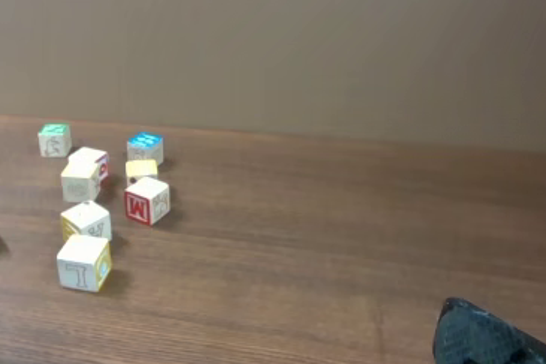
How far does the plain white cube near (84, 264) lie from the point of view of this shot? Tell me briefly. Approximately 35.7cm.
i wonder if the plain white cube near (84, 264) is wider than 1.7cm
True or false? true
